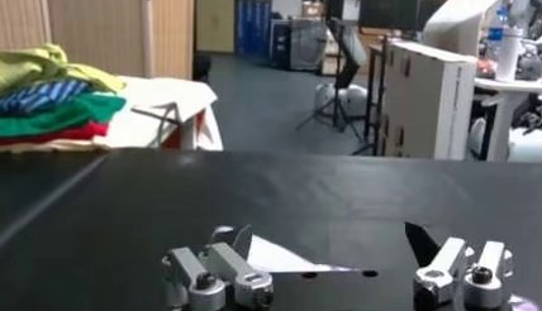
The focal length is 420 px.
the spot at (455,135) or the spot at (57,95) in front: the spot at (57,95)
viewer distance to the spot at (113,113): 80.6 centimetres
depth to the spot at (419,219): 48.5 centimetres
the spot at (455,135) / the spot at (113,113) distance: 107.5 centimetres
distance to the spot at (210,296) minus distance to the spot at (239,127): -342.3 centimetres
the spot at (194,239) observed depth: 44.7 centimetres
